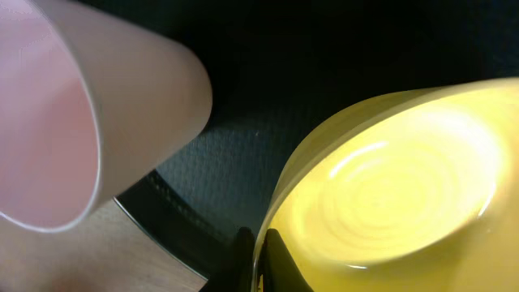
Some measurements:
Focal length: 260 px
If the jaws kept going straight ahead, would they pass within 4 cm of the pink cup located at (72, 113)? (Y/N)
N
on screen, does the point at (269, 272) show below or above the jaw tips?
below
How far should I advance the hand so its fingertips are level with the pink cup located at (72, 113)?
3.4 cm
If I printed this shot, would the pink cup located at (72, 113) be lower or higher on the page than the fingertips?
higher
